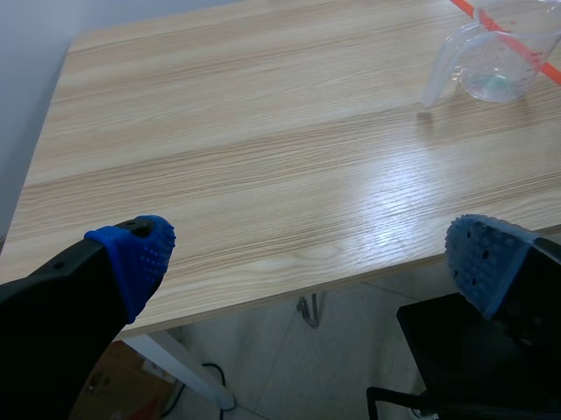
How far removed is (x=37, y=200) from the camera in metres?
0.38

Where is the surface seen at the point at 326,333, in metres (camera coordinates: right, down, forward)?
(0.133, 0.365, 1.066)

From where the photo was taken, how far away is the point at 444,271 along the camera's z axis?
1.14 meters

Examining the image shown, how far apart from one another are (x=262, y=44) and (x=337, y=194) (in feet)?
1.07

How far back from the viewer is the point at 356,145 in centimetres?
38.8

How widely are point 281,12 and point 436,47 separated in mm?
273

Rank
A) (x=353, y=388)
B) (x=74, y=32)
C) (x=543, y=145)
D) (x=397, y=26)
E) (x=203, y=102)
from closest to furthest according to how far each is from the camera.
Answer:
1. (x=543, y=145)
2. (x=203, y=102)
3. (x=397, y=26)
4. (x=74, y=32)
5. (x=353, y=388)

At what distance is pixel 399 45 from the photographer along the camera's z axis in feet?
1.65

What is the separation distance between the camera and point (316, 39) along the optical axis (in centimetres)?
53.2

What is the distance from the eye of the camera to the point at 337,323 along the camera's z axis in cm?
108.2

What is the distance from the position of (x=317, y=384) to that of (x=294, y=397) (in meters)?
0.08

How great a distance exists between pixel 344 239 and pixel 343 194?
2.10 inches

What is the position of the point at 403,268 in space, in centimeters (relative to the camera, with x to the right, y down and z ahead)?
(10.5, 4.5, 30.1)

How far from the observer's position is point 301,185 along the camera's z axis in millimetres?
361

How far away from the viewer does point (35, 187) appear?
0.40 metres

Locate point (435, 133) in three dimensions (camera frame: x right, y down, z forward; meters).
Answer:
(0.172, -0.095, 0.389)

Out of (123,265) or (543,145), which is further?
(543,145)

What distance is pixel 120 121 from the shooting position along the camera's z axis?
455 millimetres

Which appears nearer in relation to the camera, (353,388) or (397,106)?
(397,106)

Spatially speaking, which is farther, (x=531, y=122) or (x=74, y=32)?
(x=74, y=32)

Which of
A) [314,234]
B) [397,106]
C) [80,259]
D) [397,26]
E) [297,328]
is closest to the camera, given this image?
[80,259]

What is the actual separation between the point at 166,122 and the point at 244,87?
4.63 inches

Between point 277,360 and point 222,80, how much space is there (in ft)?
2.75
